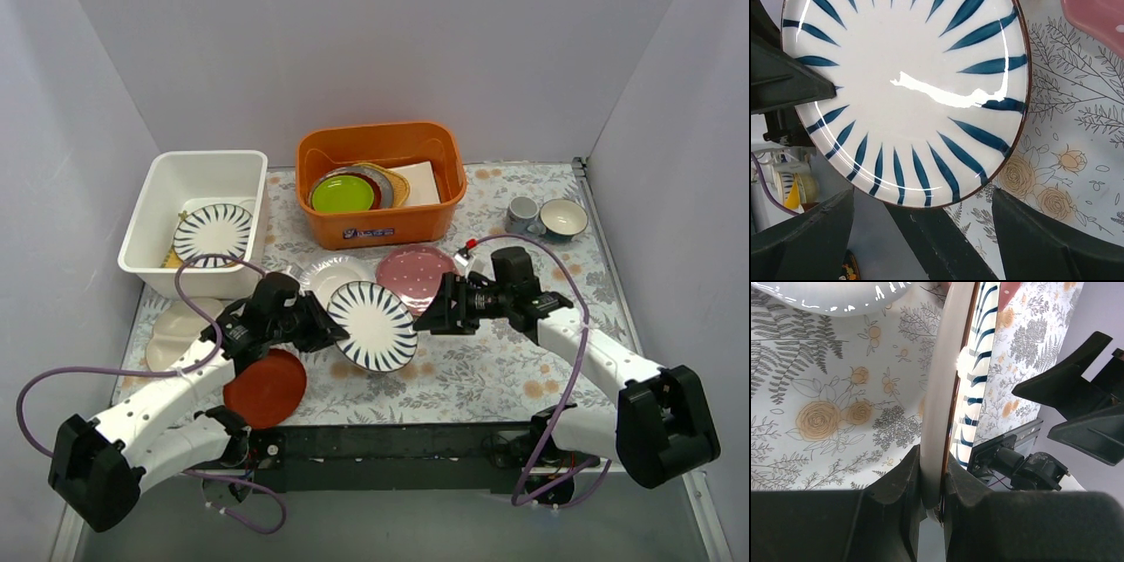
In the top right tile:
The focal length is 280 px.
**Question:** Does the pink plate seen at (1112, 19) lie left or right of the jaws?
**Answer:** right

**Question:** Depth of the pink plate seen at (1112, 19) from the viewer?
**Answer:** 16.0 cm

